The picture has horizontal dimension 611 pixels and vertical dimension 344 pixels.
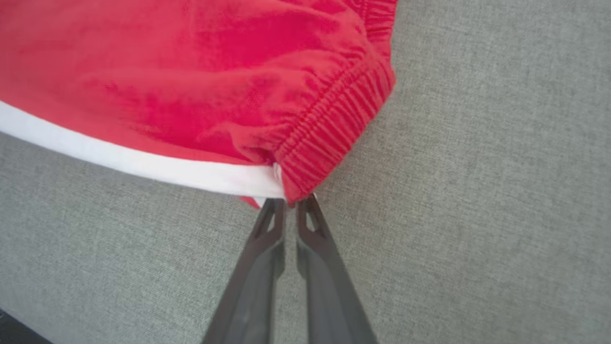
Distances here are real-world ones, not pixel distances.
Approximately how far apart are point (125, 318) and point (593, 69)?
24.2 centimetres

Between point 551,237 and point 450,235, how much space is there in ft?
0.132

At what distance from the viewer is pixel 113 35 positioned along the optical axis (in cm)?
13.9

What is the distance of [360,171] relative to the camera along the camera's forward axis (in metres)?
0.121

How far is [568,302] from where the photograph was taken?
0.109 m

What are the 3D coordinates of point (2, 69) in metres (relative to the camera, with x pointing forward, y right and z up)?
(0.148, -0.176, 0.059)

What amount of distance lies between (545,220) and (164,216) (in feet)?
0.534

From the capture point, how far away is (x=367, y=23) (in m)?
0.121

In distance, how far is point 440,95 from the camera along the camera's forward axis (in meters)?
0.123

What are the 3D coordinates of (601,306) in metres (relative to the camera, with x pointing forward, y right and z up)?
(0.107, 0.116, -0.053)

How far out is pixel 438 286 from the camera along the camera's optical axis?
11.4cm

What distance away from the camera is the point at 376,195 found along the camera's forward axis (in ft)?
0.391

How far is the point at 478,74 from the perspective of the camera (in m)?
0.124

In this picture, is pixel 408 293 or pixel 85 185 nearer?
pixel 408 293

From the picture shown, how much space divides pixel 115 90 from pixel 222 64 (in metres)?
0.055

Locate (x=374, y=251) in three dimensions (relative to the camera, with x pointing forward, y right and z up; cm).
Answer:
(11.7, 2.8, -3.3)

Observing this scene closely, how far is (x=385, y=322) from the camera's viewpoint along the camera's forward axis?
0.114 m

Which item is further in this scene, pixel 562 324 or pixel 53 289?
pixel 53 289

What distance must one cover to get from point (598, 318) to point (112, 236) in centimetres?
21.1

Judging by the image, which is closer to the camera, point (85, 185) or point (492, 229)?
point (492, 229)

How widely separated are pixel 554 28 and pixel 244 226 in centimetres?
17.1
